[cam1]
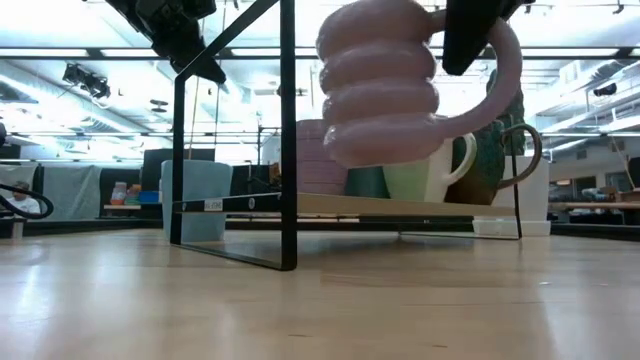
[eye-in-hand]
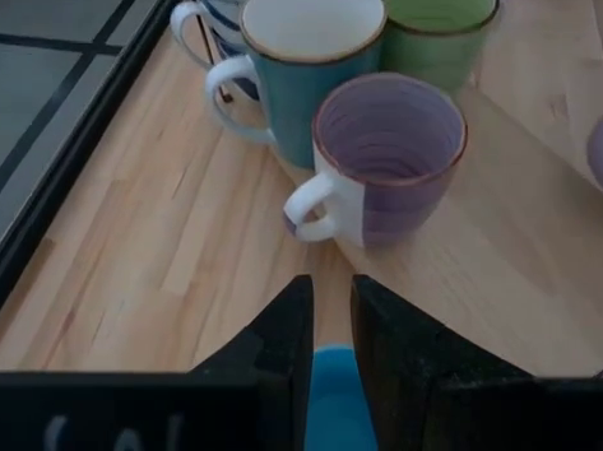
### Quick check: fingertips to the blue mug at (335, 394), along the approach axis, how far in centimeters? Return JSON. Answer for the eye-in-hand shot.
{"value_cm": 13.7}

